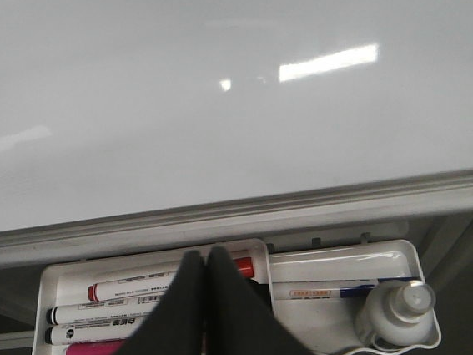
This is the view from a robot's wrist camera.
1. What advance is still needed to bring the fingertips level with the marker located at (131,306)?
17.8 cm
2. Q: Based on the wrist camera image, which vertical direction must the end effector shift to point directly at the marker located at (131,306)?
down
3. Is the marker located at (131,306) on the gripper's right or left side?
left
